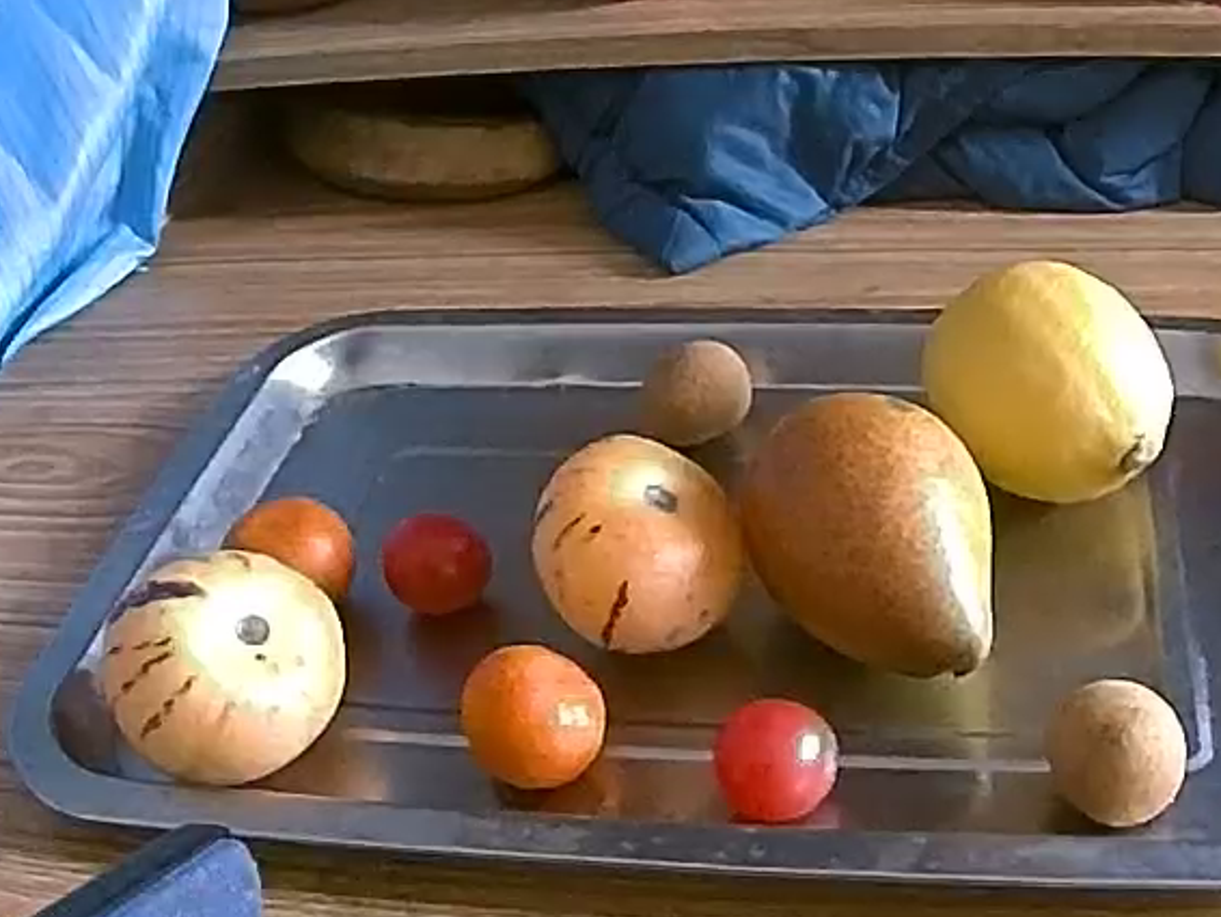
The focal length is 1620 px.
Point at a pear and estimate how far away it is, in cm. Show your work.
Position in the image: (863, 508)
Edges: (865, 393), (865, 663)
Apparent size = 663 - 393 = 270 px
Actual size ~ 5.7 cm
Depth = focal length * actual size / apparent size = 1620 * 5.7 / 270 = 34.2 cm
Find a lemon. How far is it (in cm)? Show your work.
Position in the image: (1043, 361)
Edges: (974, 282), (1127, 477)
Apparent size = sqrt((1127 - 974)**2 + (477 - 282)**2) = 248 px
Actual size ~ 5.8 cm
Depth = focal length * actual size / apparent size = 1620 * 5.8 / 248 = 37.9 cm
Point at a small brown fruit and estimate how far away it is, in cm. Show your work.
Position in the image: (1114, 741)
Edges: (1047, 753), (1187, 753)
Apparent size = 1187 - 1047 = 140 px
Actual size ~ 2.7 cm
Depth = focal length * actual size / apparent size = 1620 * 2.7 / 140 = 31.2 cm
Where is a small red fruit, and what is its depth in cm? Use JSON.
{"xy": [766, 751], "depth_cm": 30.4}
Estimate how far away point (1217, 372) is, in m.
0.422
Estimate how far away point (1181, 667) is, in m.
0.339
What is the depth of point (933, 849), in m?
0.286
